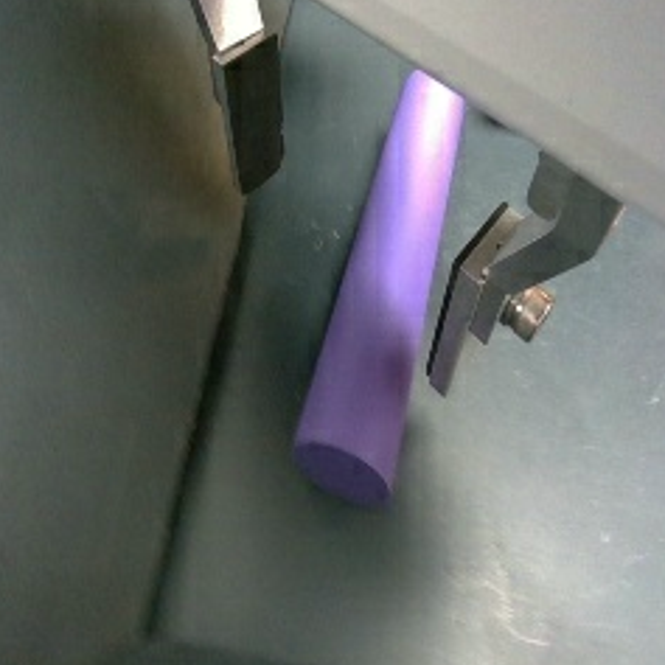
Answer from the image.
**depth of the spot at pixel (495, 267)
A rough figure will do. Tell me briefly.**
4 in.

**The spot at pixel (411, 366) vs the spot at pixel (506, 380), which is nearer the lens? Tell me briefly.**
That would be the spot at pixel (411, 366).

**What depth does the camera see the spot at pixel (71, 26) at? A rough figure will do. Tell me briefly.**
The camera is 6 in from the spot at pixel (71, 26).

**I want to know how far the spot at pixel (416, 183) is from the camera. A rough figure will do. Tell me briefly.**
The camera is 7 in from the spot at pixel (416, 183).

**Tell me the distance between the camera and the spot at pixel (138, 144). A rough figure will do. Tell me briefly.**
About 6 in from the camera.

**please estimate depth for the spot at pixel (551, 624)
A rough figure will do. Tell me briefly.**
It's about 5 in away.

